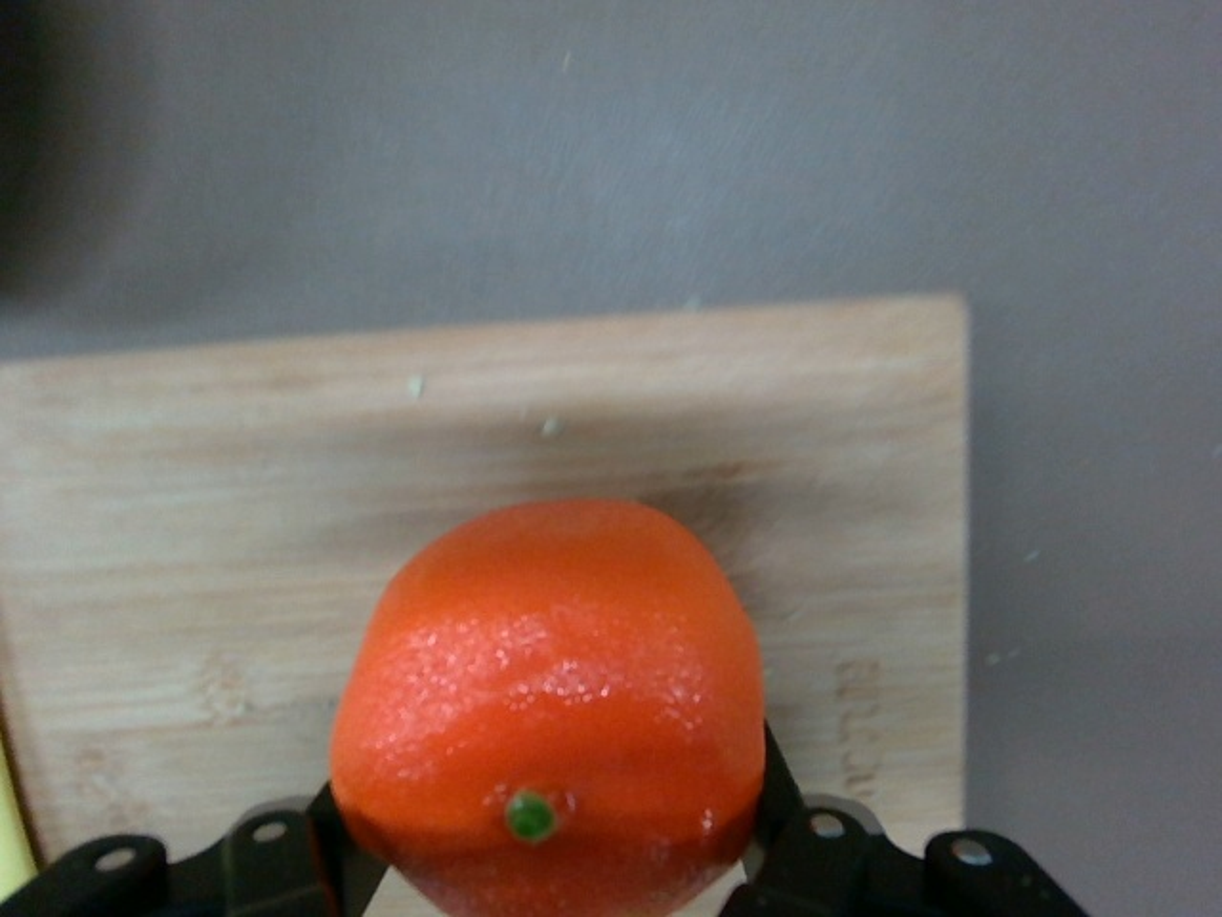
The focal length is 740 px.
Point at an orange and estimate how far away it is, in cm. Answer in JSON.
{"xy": [548, 740], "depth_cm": 10.4}
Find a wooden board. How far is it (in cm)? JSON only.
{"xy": [214, 507], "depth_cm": 17.0}
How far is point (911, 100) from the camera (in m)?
0.167
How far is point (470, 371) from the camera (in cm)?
16.5
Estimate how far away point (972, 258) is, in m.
0.172
